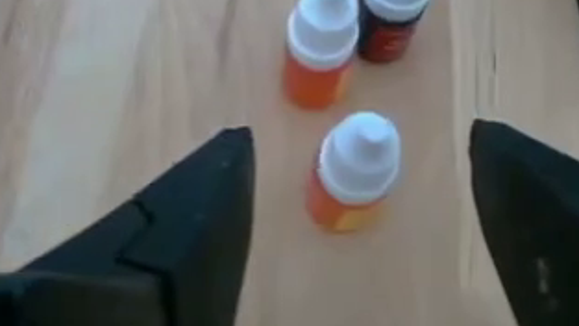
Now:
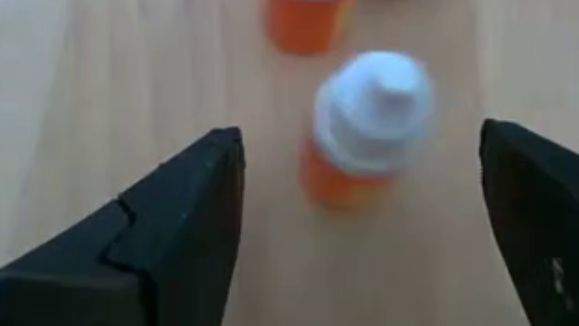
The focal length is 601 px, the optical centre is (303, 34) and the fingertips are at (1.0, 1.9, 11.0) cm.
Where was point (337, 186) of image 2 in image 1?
[334, 211]
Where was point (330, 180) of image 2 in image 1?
[328, 207]
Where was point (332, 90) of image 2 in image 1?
[333, 138]
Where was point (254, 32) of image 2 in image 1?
[274, 89]
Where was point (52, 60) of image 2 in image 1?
[118, 111]
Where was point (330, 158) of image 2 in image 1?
[329, 190]
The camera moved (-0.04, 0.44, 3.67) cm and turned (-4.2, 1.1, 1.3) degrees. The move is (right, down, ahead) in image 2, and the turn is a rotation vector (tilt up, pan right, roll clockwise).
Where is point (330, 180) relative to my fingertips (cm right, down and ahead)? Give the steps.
Match in image 1: (328, 207)
Lens distortion: small
Without the rotation = (328, 207) rotated by (4.2, -1.1, -1.3) degrees = (319, 160)
Shift in y = 160 − 180 = -20 px
Pixels from centre = 160 − 34 = 126 px
Depth = (focal length × move down − pixels from centre × move ahead) ÷ shift = (601 × 0.44 − 126 × 3.67) ÷ (-20) = (264.44 − 462.42) ÷ (-20) = -197.98 ÷ (-20) = 9.9 cm
Right of the camera = (x − centre x) × depth ÷ focal length = (330 − 303) × 9.9 ÷ 601 = 0.4 cm
Down from the camera = (y − centre y) × depth ÷ focal length = (180 − 34) × 9.9 ÷ 601 = 2.4 cm
From the fingertips = (right, down, depth) − fingertips = (0.4, 2.4, 9.9) − (1.0, 1.9, 11.0) = (-0.6, 0.5, -1.1) cm
Is that point where the fingertips would close? yes
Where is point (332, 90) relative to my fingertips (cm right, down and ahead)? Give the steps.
Match in image 1: (333, 138)
Lens distortion: small, but the shift is too small to rely on once the turn is undone
Depth ≈ 8.9 cm
Right of the camera = (x − centre x) × depth ÷ focal length = (332 − 303) × 8.9 ÷ 601 = 0.4 cm
Down from the camera = (y − centre y) × depth ÷ focal length = (90 − 34) × 8.9 ÷ 601 = 0.8 cm
From the fingertips = (right, down, depth) − fingertips = (0.4, 0.8, 8.9) − (1.0, 1.9, 11.0) = (-0.6, -1.1, -2.1) cm
Is that point where the fingertips would close? maybe
